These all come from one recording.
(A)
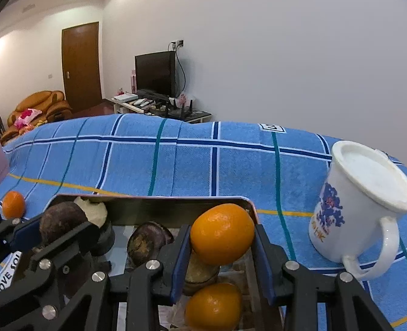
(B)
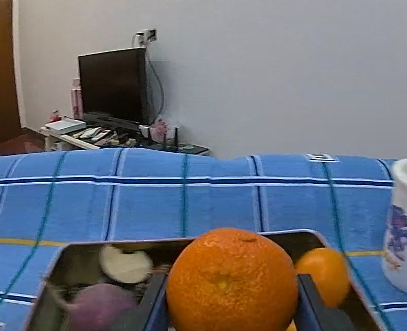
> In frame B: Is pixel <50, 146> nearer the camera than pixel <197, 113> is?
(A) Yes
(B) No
(B) No
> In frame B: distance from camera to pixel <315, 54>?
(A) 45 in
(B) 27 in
(A) 45 in
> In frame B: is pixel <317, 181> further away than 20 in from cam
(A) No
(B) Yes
(A) No
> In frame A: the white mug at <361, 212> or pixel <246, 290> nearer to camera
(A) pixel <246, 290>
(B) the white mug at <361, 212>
(B) the white mug at <361, 212>
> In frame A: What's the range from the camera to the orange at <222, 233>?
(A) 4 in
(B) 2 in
(A) 4 in
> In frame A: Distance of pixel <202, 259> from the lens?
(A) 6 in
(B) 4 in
(B) 4 in
